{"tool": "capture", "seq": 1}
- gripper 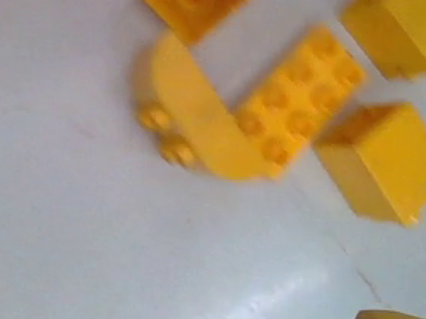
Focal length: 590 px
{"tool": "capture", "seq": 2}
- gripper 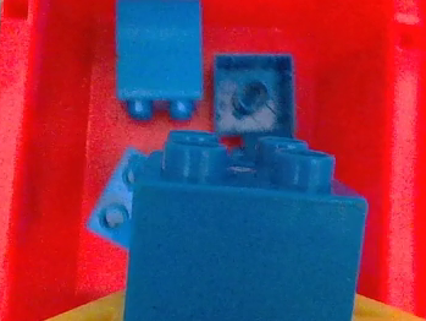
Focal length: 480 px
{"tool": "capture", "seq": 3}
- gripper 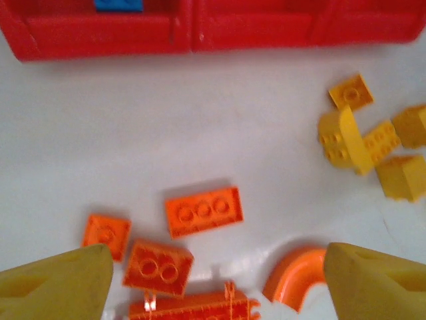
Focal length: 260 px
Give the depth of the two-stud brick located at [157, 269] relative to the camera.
19.7 cm, roughly.
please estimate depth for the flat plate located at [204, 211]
Approximately 22.2 cm.
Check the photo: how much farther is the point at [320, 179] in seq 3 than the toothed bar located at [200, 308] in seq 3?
The point at [320, 179] in seq 3 is farther by 6.3 cm.
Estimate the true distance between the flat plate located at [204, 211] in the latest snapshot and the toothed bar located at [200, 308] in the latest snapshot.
Roughly 7.5 cm in a straight line.
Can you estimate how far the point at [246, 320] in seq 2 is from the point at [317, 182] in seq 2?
Approximately 2.0 cm.
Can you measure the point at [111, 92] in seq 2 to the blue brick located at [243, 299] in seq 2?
Just about 15.4 cm.
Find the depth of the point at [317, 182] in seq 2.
Its depth is about 6.4 cm.
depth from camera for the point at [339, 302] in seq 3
Roughly 8.4 cm.
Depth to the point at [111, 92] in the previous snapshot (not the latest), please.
20.2 cm from the camera.
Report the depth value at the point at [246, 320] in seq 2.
Maybe 6.4 cm.
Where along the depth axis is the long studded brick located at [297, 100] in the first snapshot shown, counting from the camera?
Around 24.8 cm.
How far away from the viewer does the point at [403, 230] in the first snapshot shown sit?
The camera is 28.0 cm from the point at [403, 230] in the first snapshot shown.
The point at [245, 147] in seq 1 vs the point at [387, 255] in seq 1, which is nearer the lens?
It's the point at [245, 147] in seq 1.
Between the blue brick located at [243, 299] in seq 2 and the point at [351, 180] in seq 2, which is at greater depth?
The more distant is the point at [351, 180] in seq 2.
